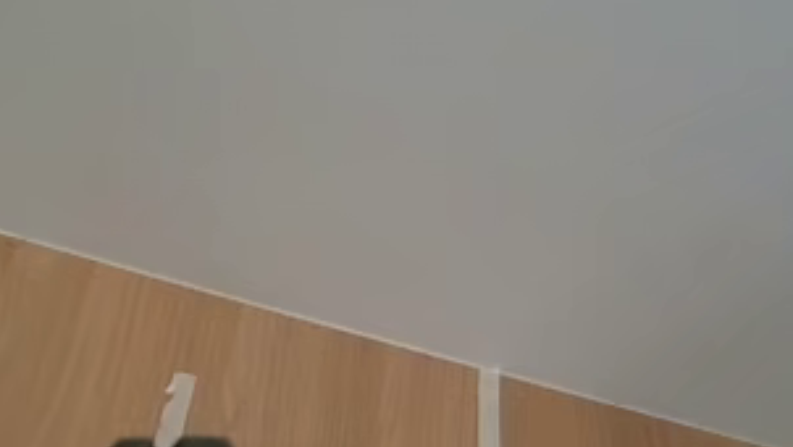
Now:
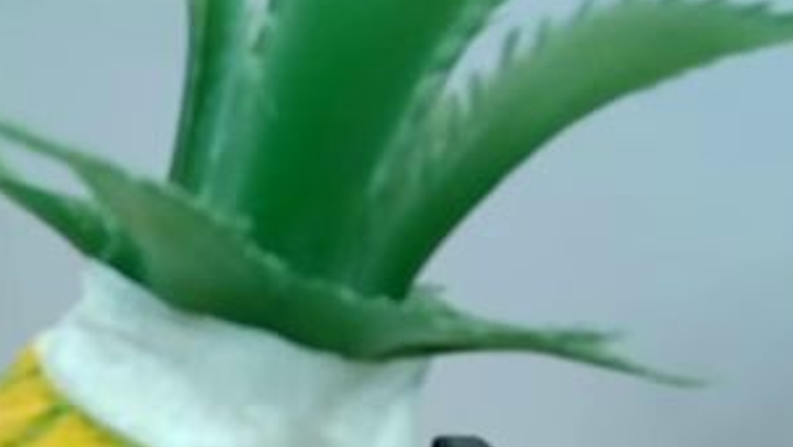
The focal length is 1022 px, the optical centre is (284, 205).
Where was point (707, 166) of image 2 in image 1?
[734, 84]
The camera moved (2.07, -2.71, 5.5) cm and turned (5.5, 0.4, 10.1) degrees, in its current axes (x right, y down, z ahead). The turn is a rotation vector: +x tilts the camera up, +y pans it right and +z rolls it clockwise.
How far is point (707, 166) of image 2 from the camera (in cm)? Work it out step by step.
Same point in image 1: (734, 84)
Lens distortion: small
Corrected for the turn = (734, 84) rotated by (-5.5, -0.4, -10.1) degrees = (702, 107)
Disparity in y = 107 − 166 = -59 px
Pixels from centre = 107 − 205 = -98 px
Depth = (focal length × move down − pixels from centre × move ahead) / disparity = (1022 × (-2.71) − (-98) × 5.5) / (-59) = (-2769.62 − (-539)) / (-59) = -2230.62 / (-59) = 37.8 cm
